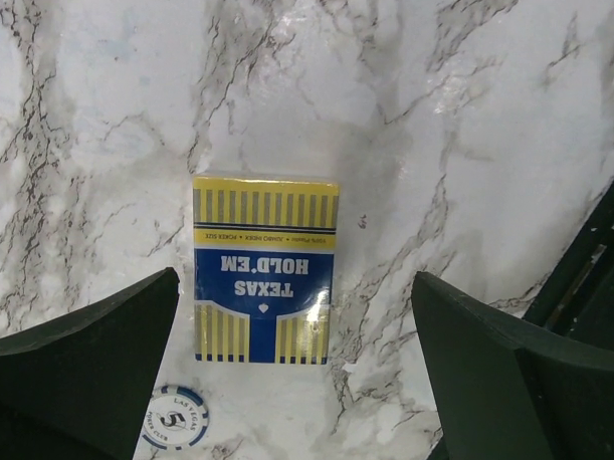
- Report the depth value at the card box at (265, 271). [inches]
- 7.3in
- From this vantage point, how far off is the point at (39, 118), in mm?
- 186mm
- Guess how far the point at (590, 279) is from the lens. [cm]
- 21.7cm
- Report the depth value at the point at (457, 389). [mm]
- 105mm
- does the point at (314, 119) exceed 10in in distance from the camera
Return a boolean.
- false
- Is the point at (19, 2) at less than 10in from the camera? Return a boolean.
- true
